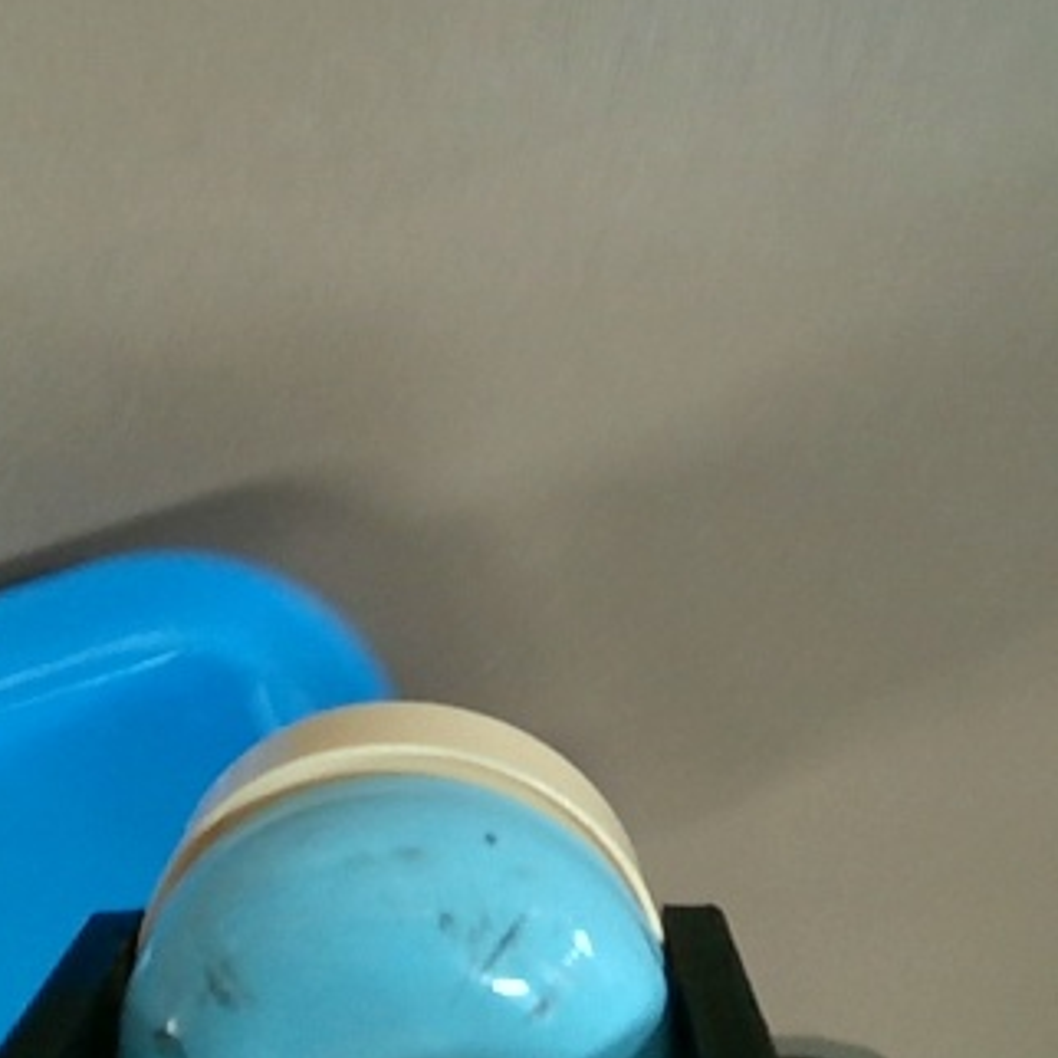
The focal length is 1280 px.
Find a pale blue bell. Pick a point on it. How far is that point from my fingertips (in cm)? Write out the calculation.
Where the fingertips would meet: at (403, 961), depth: about 16.4 cm
Pale blue bell: at (399, 970), depth: about 11.4 cm
Forward = object depth - fingertip depth = 11.4 - 16.4 = -5.0 cm
Right of the fingertips: about 0.3 cm
Down from the fingertips: about -1.7 cm
Total distance = sqrt(forward^2 + right^2 + down^2) = sqrt((-5.0)^2 + 0.3^2 + (-1.7)^2) = 5.3 cm
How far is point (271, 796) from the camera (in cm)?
13.1
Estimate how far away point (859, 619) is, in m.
0.238
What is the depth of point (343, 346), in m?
0.218
